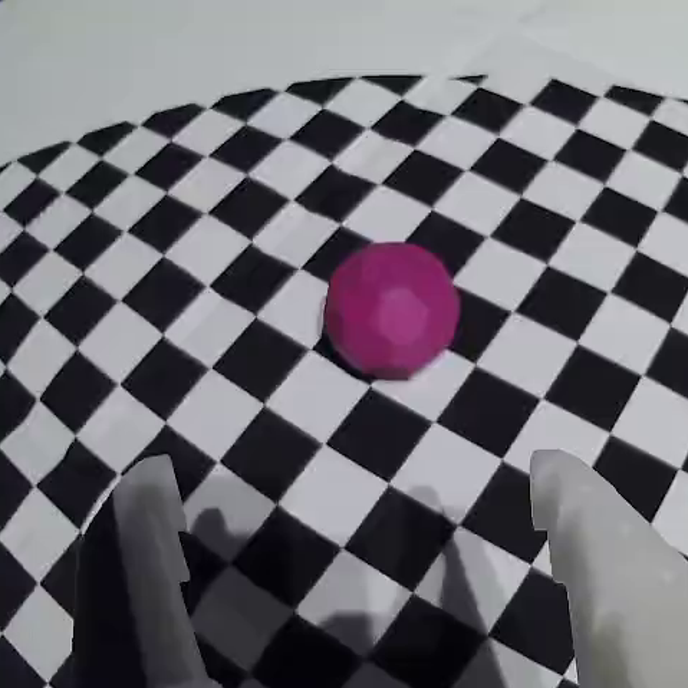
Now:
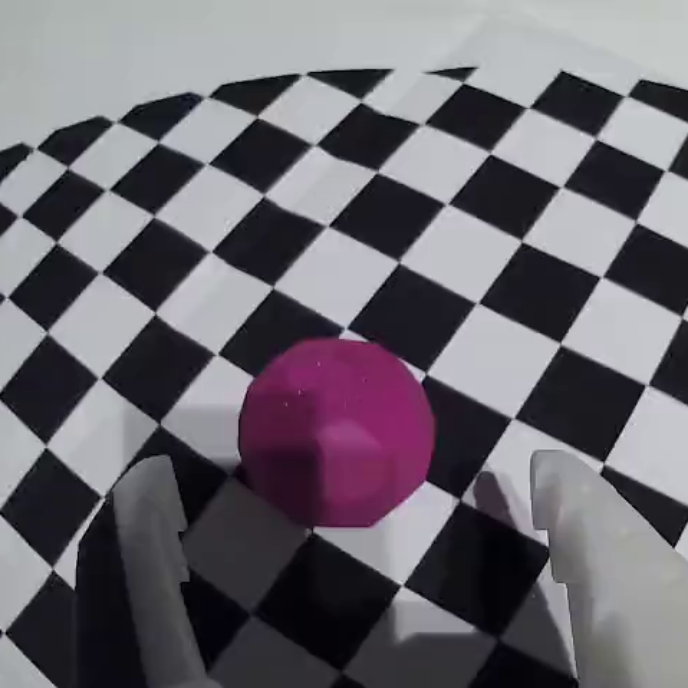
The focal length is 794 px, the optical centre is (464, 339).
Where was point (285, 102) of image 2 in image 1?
[343, 98]
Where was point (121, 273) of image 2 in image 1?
[220, 215]
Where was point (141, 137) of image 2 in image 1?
[229, 119]
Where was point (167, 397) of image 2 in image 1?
[260, 297]
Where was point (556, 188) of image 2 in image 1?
[546, 161]
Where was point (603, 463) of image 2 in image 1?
[576, 341]
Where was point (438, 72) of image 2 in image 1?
[459, 78]
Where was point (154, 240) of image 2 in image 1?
[246, 192]
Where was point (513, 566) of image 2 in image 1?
[511, 408]
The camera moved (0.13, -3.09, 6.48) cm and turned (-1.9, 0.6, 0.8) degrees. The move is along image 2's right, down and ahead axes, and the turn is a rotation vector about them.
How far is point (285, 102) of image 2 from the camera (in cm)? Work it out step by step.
Match in image 1: (343, 98)
Lens distortion: too large to triangulate
Depth by eye ~ 20.3 cm
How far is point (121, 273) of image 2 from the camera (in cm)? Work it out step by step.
Match in image 1: (220, 215)
Lens distortion: too large to triangulate
Depth by eye ~ 17.2 cm
